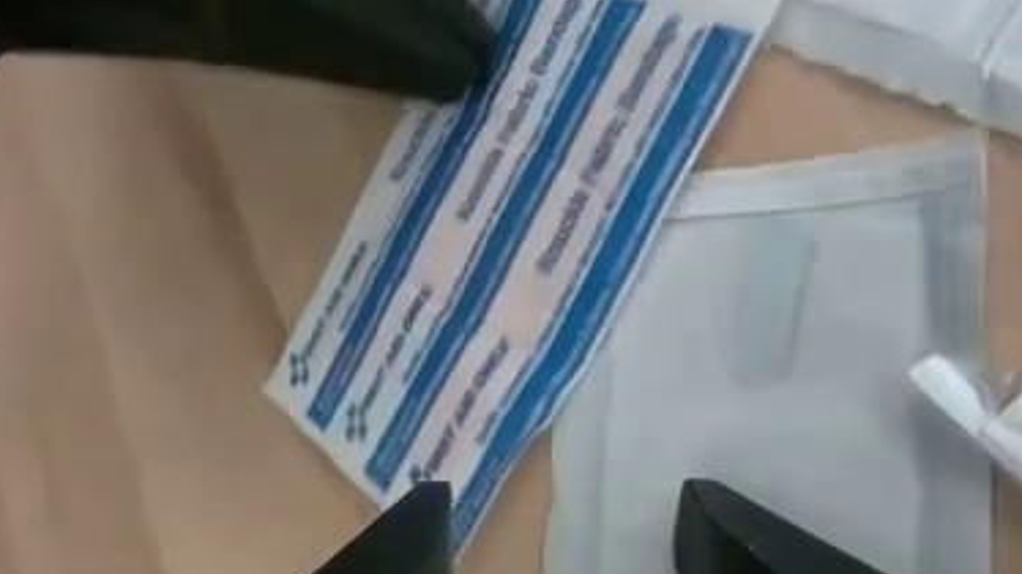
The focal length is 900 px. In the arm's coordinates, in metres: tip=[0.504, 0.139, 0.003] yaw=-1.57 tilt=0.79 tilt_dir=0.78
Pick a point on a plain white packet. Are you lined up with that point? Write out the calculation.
Plain white packet: at (796, 397)
Spot straight below the gripper: (606, 535)
Gap right in the image ≈ 0.024 m
Gap up in the image ≈ 0.016 m
Image right, in the arm's axes = (cos(yaw), sin(yaw)) = (cos(-1.57), sin(-1.57)) = (0.001, -1.000)
Image up, in the arm's axes = (-sin(yaw), cos(yaw)) = (1.000, 0.001)
Move = gap right · image right + gap up · image up = 0.024 · (0.001, -1.000) + 0.016 · (1.000, 0.001) = (0.016, -0.024) m
Goal = tip + move = (0.504, 0.139) + (0.016, -0.024) = (0.520, 0.115) m
Distance to move = √(0.016² + (-0.024)²) = 0.029 m
Lined up (within 0.02 m)? 0.029 ≥ 0.02, so no
